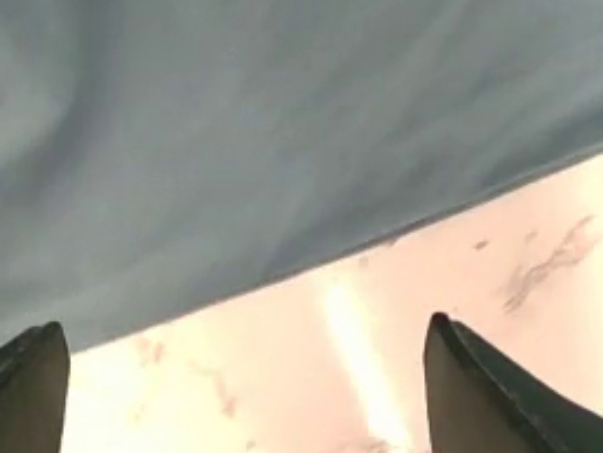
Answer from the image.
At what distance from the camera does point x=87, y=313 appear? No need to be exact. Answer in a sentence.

The estimated depth of point x=87, y=313 from the camera is 11 inches.

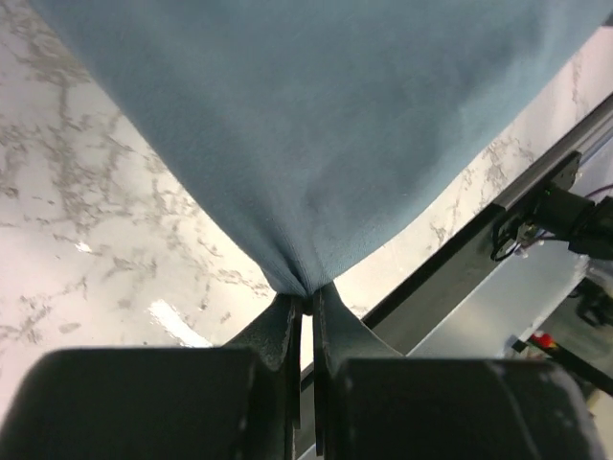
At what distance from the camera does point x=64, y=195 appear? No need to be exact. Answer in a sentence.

The estimated depth of point x=64, y=195 from the camera is 7 inches.

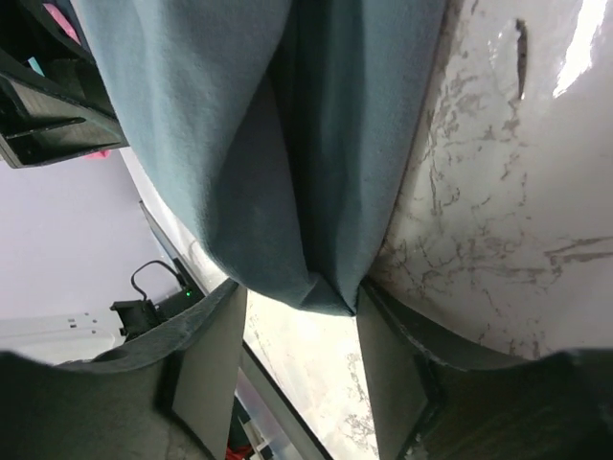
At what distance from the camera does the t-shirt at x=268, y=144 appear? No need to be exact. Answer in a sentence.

The estimated depth of the t-shirt at x=268, y=144 from the camera is 4 inches.

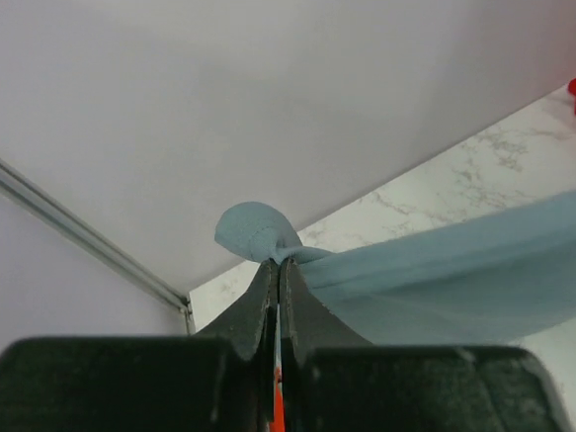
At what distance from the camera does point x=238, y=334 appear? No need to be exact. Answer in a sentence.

The estimated depth of point x=238, y=334 from the camera is 3 inches.

